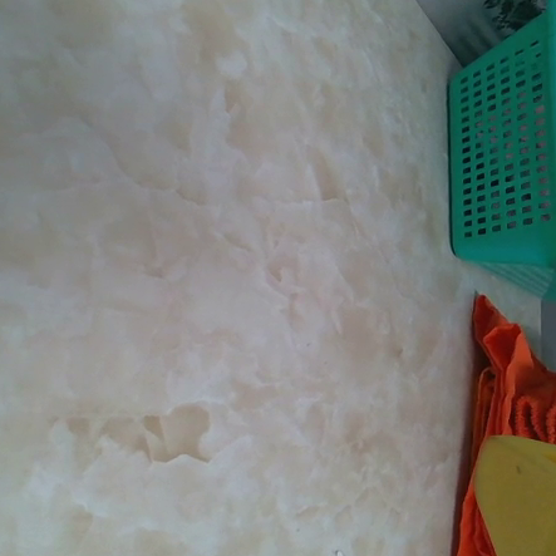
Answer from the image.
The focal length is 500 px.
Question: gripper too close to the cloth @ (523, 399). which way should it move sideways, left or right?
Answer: left

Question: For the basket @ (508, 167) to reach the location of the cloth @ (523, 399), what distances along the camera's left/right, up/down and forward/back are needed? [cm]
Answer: 1.8 centimetres right, 20.6 centimetres down and 0.8 centimetres forward

